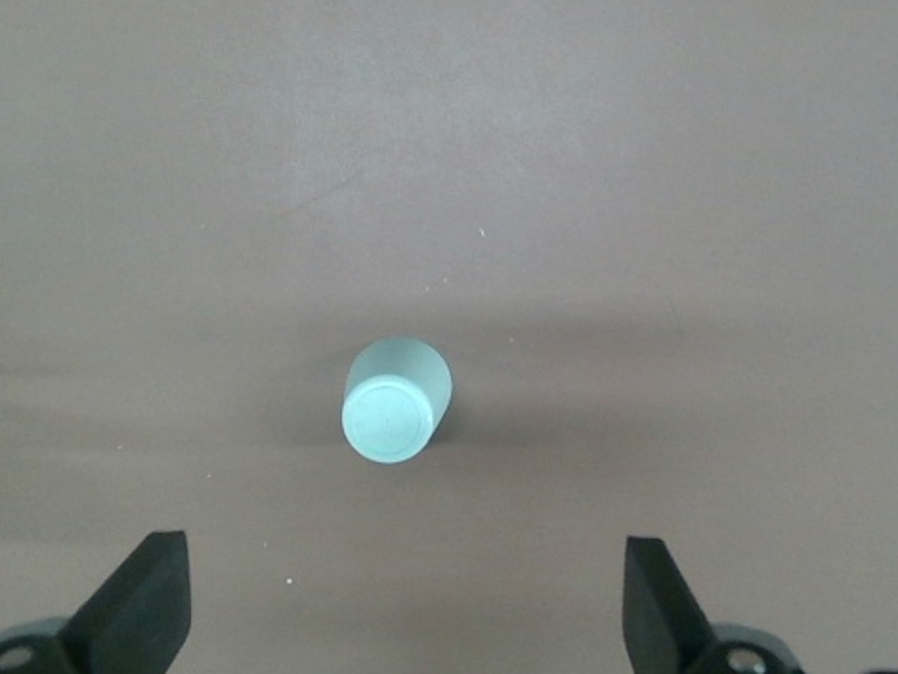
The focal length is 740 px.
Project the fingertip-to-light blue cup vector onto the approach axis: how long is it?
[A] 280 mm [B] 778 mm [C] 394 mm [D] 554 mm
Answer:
[A]
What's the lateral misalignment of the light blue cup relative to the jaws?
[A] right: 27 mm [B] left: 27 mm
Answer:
[B]
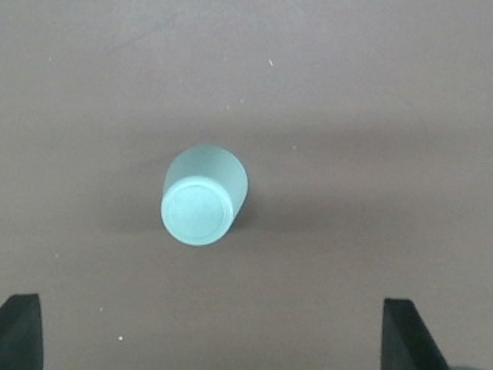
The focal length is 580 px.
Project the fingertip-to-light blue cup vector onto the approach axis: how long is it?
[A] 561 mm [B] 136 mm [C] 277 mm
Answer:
[C]
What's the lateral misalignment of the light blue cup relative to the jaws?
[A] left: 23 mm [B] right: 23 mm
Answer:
[A]
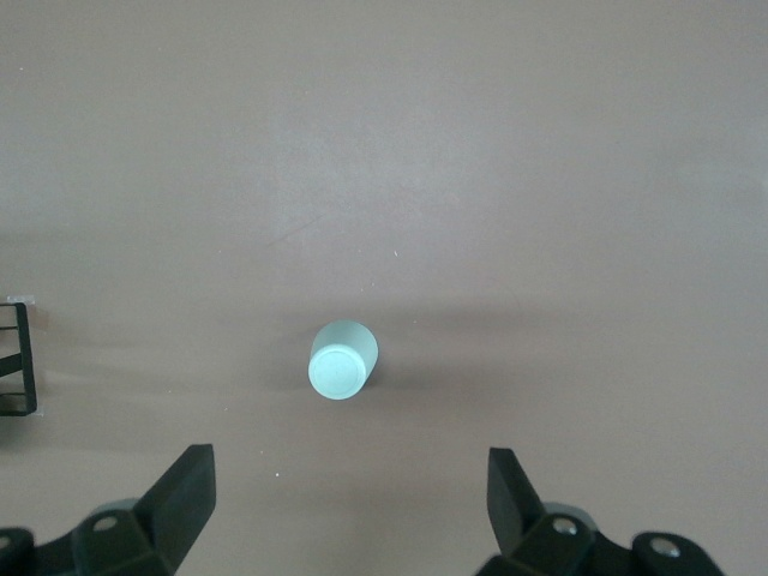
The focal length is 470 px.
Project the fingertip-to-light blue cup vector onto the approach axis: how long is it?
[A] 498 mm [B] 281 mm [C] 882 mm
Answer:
[B]
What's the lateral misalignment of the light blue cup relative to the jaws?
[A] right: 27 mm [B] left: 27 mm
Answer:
[B]
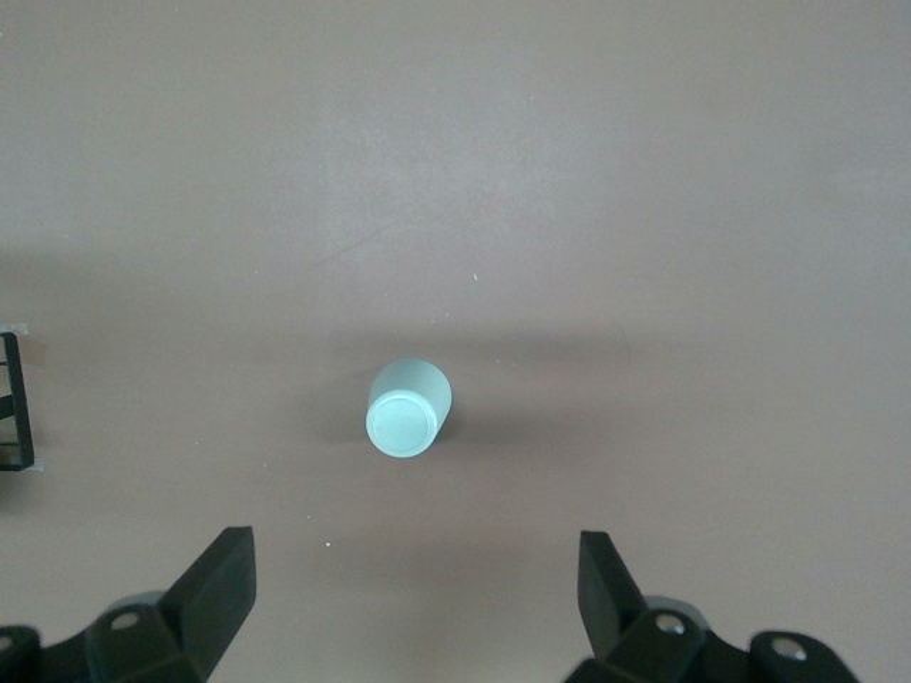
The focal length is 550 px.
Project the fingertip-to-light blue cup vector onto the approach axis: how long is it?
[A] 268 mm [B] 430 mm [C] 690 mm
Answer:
[A]
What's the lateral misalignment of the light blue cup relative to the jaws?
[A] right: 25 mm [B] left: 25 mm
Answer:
[B]
